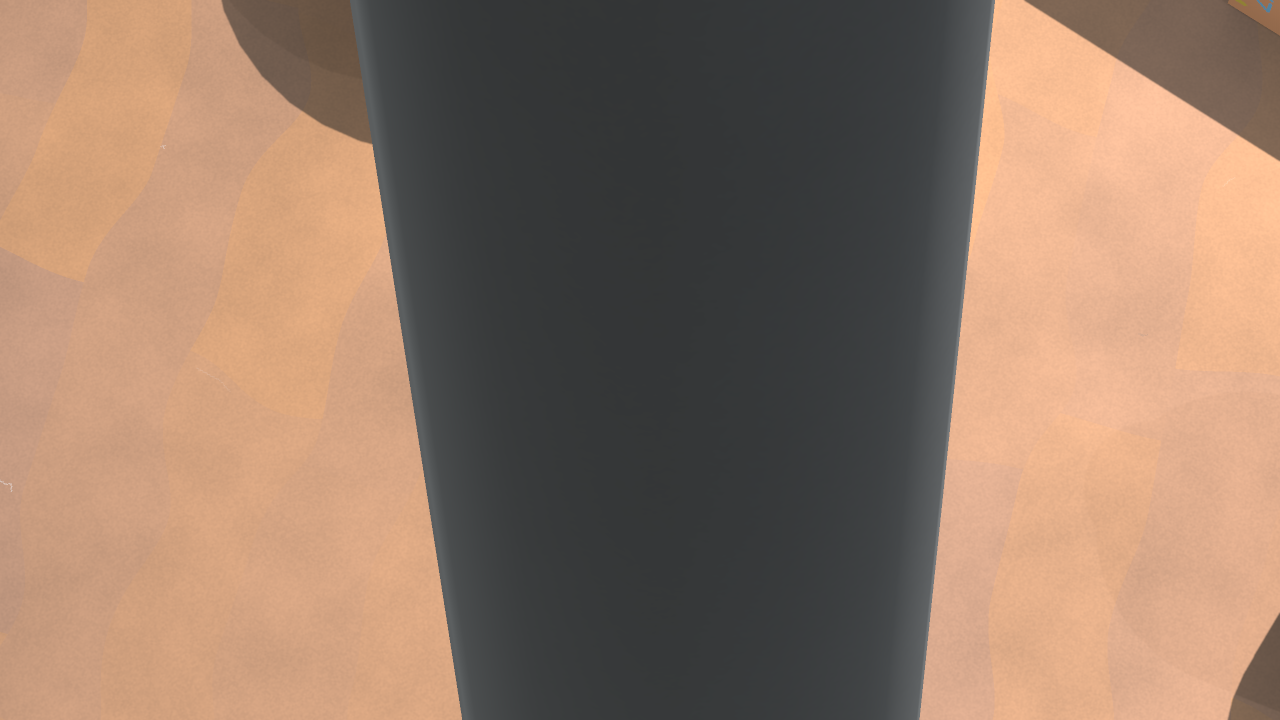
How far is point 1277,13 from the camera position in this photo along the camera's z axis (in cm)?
89.7

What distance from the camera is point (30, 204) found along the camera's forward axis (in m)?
0.887

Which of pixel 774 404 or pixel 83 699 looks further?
pixel 83 699

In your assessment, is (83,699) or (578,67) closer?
(578,67)

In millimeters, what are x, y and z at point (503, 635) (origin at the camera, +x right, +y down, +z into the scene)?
(-12, 23, 302)

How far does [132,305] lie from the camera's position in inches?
34.56

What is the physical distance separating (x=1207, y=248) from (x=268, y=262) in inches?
9.21

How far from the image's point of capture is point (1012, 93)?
2.953 feet

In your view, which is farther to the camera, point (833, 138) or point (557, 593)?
point (557, 593)

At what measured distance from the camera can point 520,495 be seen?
0.274 meters

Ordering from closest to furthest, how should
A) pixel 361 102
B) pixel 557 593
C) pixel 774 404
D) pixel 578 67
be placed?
pixel 578 67 < pixel 774 404 < pixel 557 593 < pixel 361 102

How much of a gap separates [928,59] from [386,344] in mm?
649

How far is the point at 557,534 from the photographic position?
0.277 metres

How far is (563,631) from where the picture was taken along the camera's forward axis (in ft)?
0.959

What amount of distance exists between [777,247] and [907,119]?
0.013 m

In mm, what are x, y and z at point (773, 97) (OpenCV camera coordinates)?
(8, -16, 223)

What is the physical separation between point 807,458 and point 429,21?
0.056 m

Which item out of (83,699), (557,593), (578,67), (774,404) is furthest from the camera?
(83,699)

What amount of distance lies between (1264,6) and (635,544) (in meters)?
0.653

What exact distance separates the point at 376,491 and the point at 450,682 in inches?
2.03

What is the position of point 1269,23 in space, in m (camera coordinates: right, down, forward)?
(0.160, -0.086, 0.904)

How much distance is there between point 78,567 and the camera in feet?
2.799

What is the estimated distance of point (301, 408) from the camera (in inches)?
34.18
